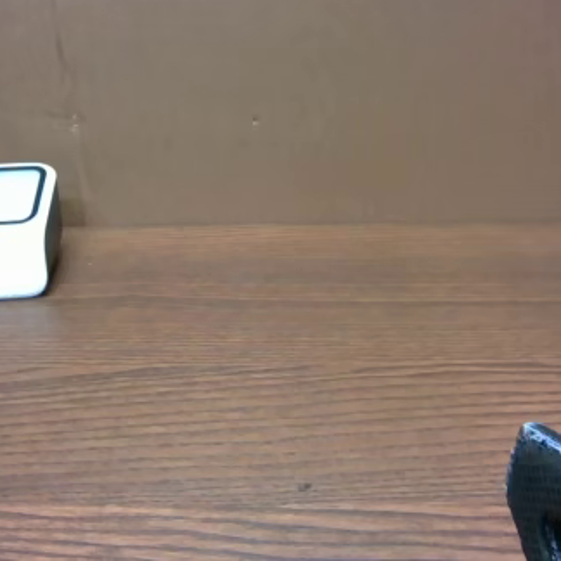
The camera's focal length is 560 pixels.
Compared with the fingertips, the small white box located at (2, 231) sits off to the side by 8 inches left.
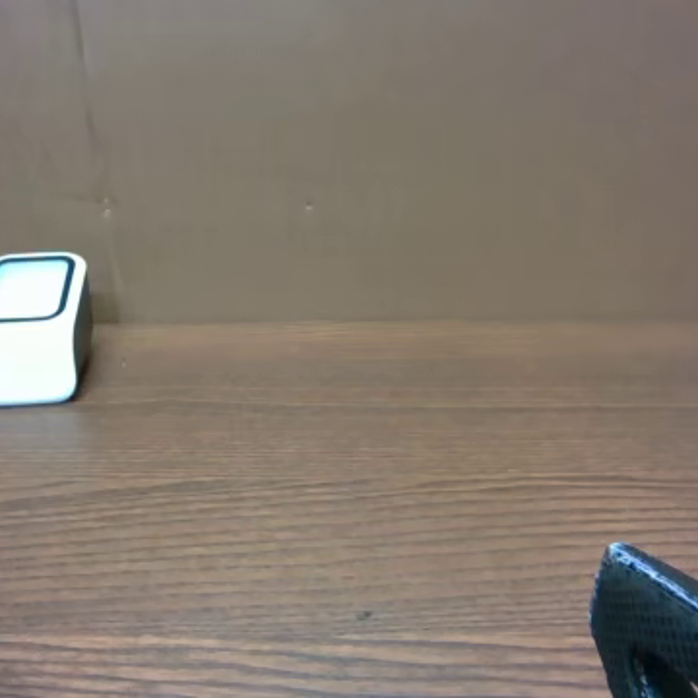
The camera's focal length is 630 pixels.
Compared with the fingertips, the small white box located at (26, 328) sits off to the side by 8 inches left.
